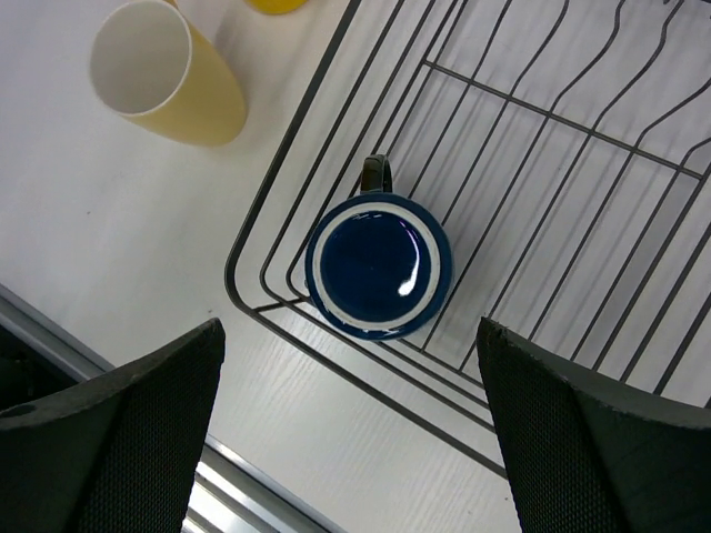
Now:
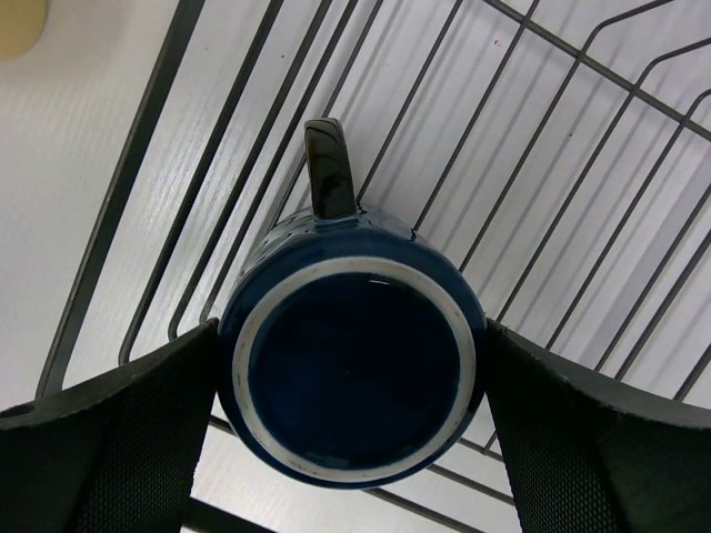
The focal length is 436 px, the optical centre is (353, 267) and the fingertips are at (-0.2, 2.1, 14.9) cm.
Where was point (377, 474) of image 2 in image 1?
[385, 326]
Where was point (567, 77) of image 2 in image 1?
[541, 126]
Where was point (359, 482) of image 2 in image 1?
[374, 330]
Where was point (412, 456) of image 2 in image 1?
[404, 316]
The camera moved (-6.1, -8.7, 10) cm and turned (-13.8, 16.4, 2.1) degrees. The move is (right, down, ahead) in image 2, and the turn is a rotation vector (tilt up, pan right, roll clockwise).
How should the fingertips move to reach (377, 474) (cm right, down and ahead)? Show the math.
In image 1: (385, 326)
Lens distortion: small
With the camera's turn undone = (385, 326) rotated by (13.8, -16.4, -2.1) degrees = (258, 221)
Shift in y = 221 − 474 = -253 px
Pixels from centre = 221 − 267 = -46 px
Depth = (focal length × move down − pixels from centre × move ahead) ÷ shift = (436 × (-8.7) − (-46) × 10) ÷ (-253) = (-3793.2 − (-460)) ÷ (-253) = -3333.2 ÷ (-253) = 13.2 cm
Right of the camera = (x − centre x) × depth ÷ focal length = (377 − 353) × 13.2 ÷ 436 = 0.7 cm
Down from the camera = (y − centre y) × depth ÷ focal length = (474 − 267) × 13.2 ÷ 436 = 6.3 cm
Offset = (right, down, depth) − fingertips = (0.7, 6.3, 13.2) − (-0.2, 2.1, 14.9) = (0.9, 4.2, -1.7) cm
Between the fingers? maybe
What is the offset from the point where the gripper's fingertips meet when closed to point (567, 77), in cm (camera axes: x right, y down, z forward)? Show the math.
In image 1: (541, 126)
Lens distortion: small
With the camera's turn undone = (541, 126) rotated by (13.8, -16.4, -2.1) degrees = (411, 9)
Shift in x = 411 − 567 = -156 px
Pixels from centre = 411 − 353 = 58 px
Depth = (focal length × move right − pixels from centre × move ahead) ÷ shift = (436 × (-6.1) − 58 × 10) ÷ (-156) = (-2659.6 − 580) ÷ (-156) = -3239.6 ÷ (-156) = 20.8 cm
Right of the camera ≈ 10.3 cm
Down from the camera ≈ -9.2 cm
Offset = (right, down, depth) − fingertips = (10.3, -9.2, 20.8) − (-0.2, 2.1, 14.9) = (10.5, -11.3, 5.9) cm
Between the fingers? no
